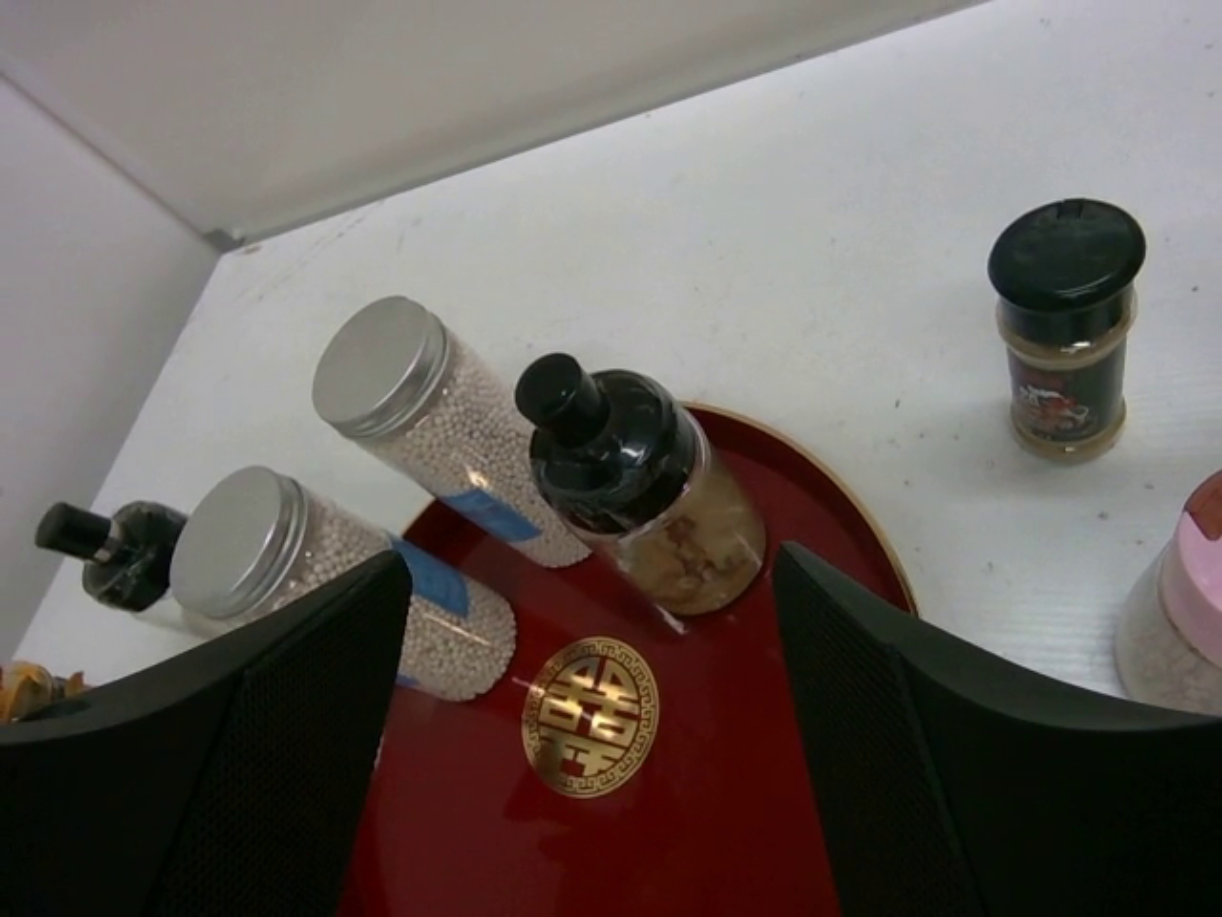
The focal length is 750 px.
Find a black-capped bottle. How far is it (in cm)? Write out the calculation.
Location: (625, 463)
Endpoints: (579, 536), (694, 421)
Span in the image = √((694 - 579)² + (536 - 421)²) = 163 px
Real span ≈ 5.9 cm
Depth = focal length · real span / span in the image = 750 · 5.9 / 163 = 27.1 cm
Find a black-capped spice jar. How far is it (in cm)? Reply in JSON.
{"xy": [1066, 258], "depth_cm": 22.2}
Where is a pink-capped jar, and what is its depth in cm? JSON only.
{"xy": [1169, 635], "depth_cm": 19.7}
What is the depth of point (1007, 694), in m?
0.07
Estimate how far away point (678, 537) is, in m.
0.28
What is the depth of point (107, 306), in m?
0.76
